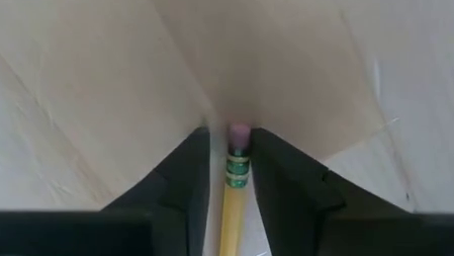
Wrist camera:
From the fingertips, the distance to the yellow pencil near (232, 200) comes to 2.0 centimetres.
